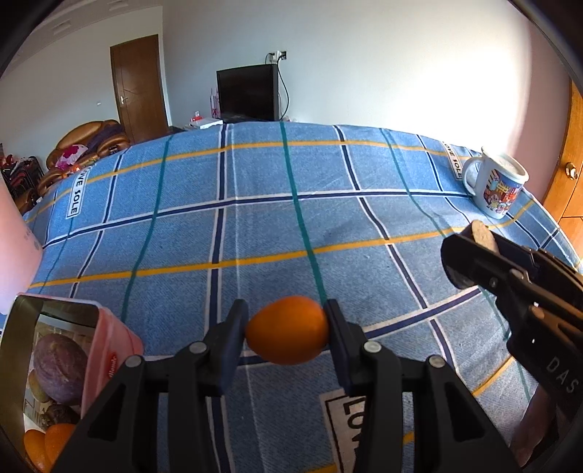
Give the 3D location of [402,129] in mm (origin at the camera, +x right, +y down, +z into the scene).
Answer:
(613, -625, 922)

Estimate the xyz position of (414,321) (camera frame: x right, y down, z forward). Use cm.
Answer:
(9.4, 5.3, 13.6)

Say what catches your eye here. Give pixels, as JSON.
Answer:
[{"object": "purple round fruit", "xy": [60, 368]}]

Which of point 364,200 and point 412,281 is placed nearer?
point 412,281

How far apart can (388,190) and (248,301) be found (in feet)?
0.71

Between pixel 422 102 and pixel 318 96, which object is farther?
pixel 318 96

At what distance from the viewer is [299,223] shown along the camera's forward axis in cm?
21.0

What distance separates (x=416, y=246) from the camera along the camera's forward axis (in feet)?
0.62

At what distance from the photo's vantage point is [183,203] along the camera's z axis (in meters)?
0.22

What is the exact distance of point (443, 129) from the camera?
0.76 meters

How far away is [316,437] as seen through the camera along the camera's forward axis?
0.09 m

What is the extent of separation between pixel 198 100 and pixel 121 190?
9.440 feet

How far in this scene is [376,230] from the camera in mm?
204

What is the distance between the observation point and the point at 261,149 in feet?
0.82

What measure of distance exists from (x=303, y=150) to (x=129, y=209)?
0.23m

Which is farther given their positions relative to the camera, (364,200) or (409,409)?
(364,200)

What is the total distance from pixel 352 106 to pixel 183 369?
137.3 cm

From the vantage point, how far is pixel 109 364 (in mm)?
79
